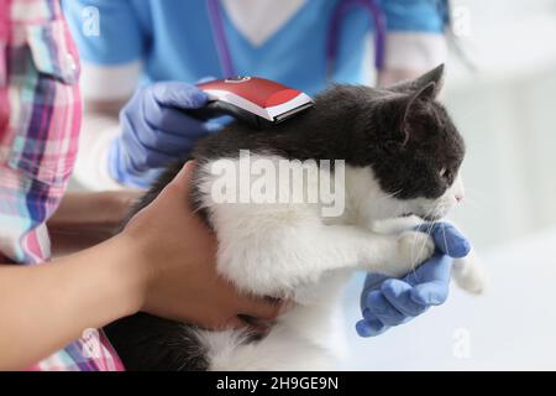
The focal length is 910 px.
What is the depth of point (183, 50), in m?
1.224
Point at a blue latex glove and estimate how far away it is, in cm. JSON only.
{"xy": [157, 131], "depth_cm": 99.8}
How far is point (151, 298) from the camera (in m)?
0.861
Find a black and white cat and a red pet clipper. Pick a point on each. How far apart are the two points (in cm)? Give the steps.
Black and white cat: at (303, 236), depth ≈ 84.0 cm
Red pet clipper: at (253, 100), depth ≈ 84.0 cm
Difference in the image plane ≈ 13.3 cm
Depth difference = 84.0 - 84.0 = 0.0 cm
Distance = √(difference in the image plane² + depth difference²) = √(13.3² + 0.0²) = 13.3 cm
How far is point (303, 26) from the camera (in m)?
1.204
